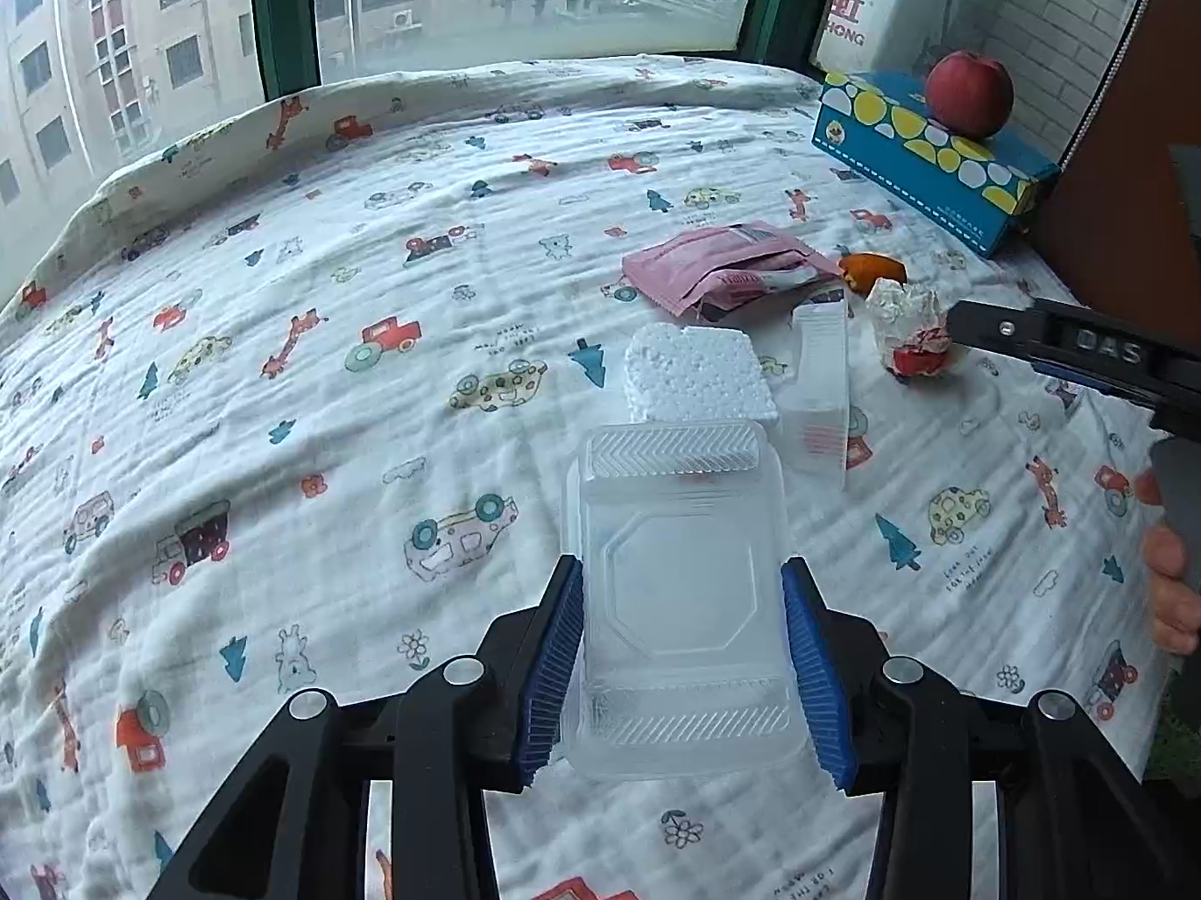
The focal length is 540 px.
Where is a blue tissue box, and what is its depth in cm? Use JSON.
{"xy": [973, 189], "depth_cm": 37.8}
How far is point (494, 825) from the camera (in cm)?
14.1
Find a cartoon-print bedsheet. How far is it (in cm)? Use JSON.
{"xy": [307, 375], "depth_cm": 23.5}
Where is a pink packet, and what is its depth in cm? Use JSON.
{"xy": [768, 260], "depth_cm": 31.4}
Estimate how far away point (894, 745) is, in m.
0.07
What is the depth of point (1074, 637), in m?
0.21
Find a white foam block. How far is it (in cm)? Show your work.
Pixel: (695, 371)
Edge pixels: (625, 372), (761, 373)
Apparent size = √((761 - 625)² + (373 - 372)²) = 136 px
Real size ≈ 6.3 cm
Distance = focal length × real size / apparent size = 540 × 6.3 / 136 = 25.0 cm
